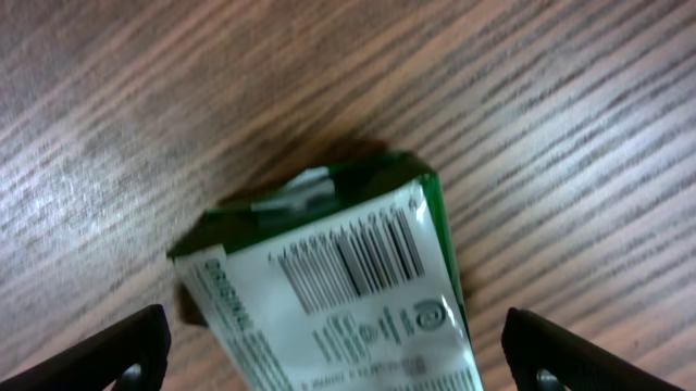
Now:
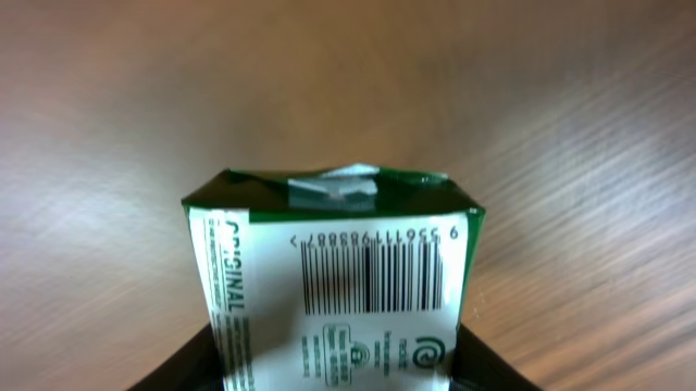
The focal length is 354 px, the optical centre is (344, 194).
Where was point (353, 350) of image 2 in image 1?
moved
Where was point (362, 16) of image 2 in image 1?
out of view
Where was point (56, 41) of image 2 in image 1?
out of view
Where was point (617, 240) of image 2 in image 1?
[681, 174]
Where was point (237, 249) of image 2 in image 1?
moved
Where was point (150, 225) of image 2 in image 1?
out of view
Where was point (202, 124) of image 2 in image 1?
out of view
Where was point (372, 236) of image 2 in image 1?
moved
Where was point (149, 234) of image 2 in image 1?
out of view
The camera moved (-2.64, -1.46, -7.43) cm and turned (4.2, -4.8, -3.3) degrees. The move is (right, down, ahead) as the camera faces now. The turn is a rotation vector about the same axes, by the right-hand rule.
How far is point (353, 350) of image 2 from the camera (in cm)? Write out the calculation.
In image 1: it moved, so can't triangulate
Depth by eye ≈ 6.9 cm
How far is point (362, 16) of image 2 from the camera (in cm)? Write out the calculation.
In image 1: out of view, so can't triangulate
Depth by eye ≈ 14.1 cm
